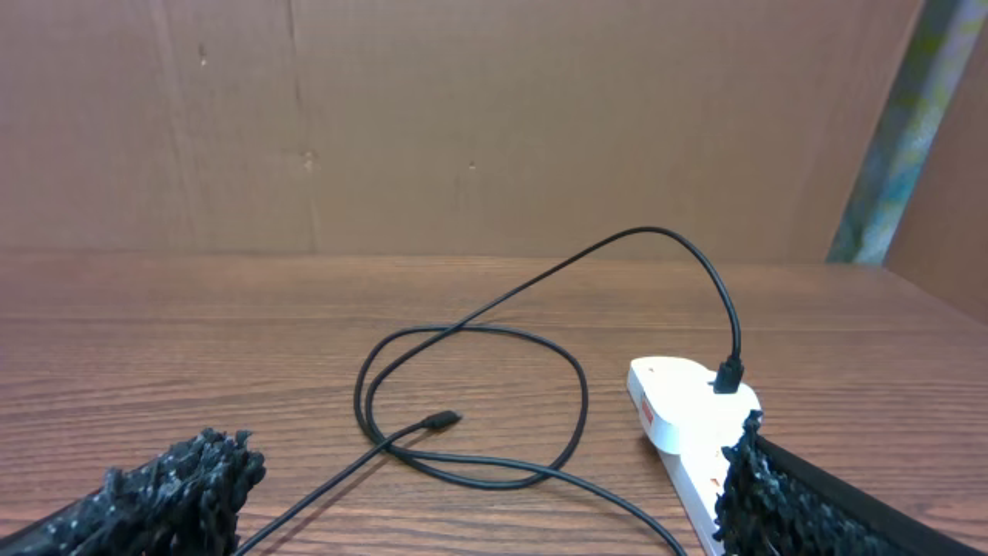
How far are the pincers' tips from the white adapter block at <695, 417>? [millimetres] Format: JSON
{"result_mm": 243}
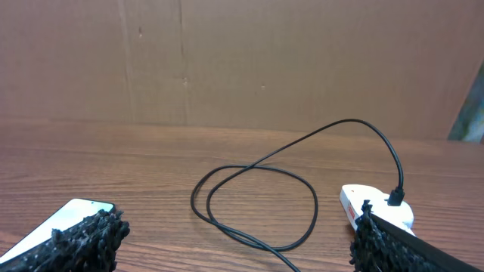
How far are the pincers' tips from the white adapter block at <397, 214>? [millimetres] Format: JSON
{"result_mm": 271}
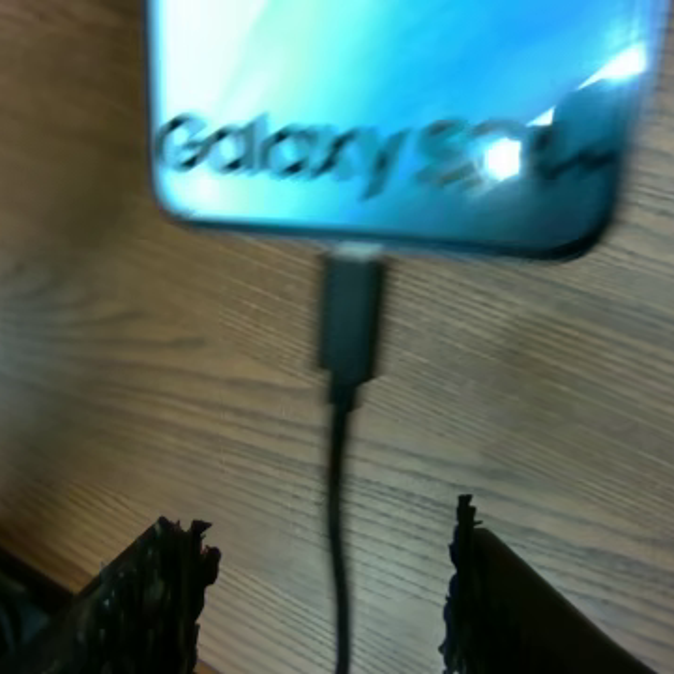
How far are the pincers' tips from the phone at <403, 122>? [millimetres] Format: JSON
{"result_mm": 66}
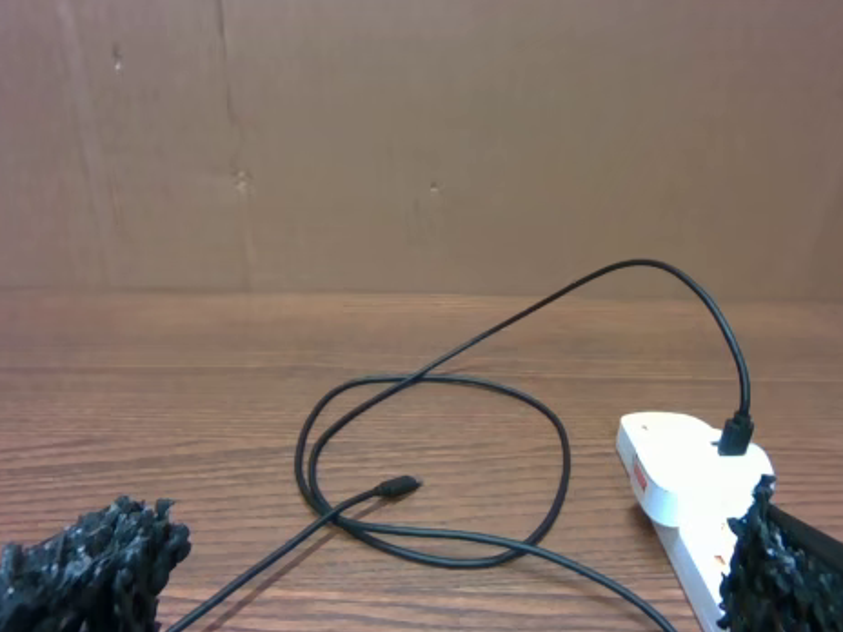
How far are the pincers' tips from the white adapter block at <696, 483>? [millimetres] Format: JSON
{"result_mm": 243}
